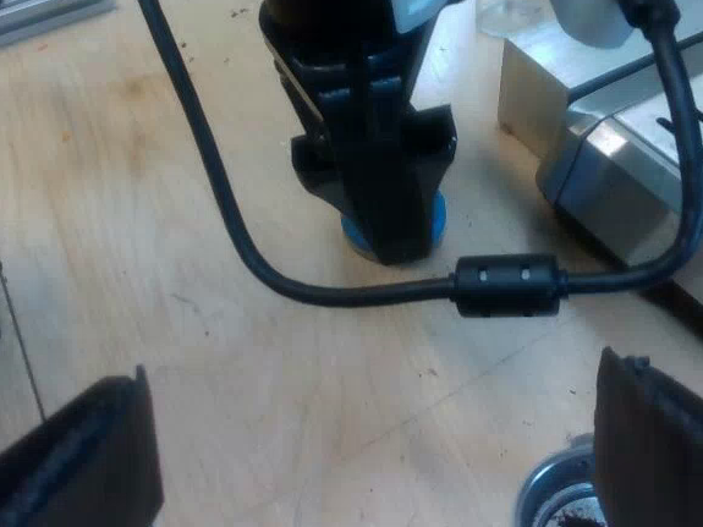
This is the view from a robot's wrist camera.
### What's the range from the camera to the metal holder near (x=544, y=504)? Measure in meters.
I'd say 0.250 meters.

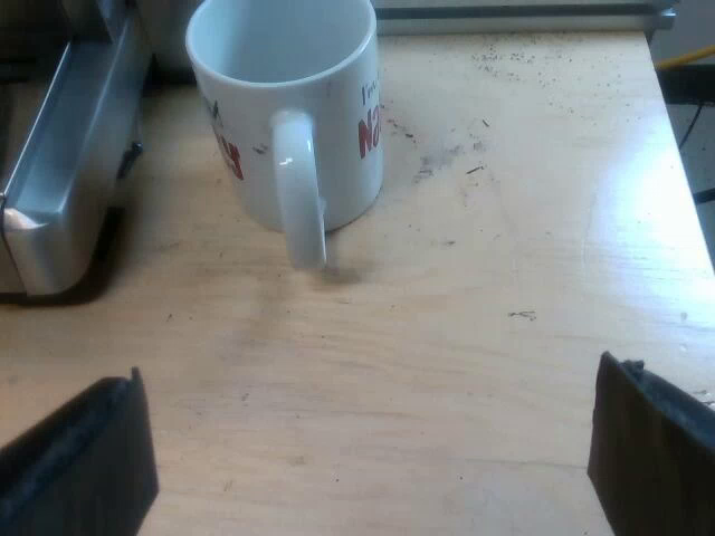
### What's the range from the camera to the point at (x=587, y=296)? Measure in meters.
I'd say 0.314 meters.

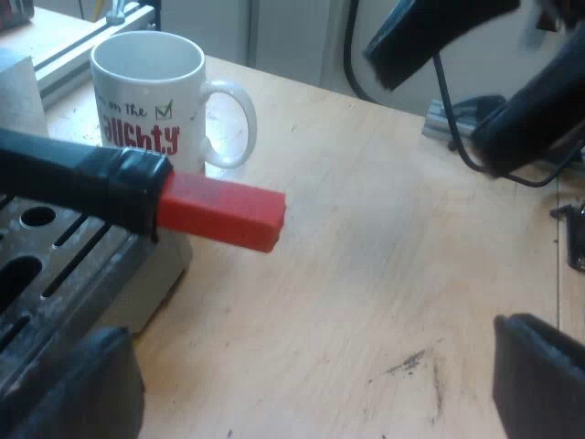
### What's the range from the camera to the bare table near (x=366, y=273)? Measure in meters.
I'd say 0.401 meters.

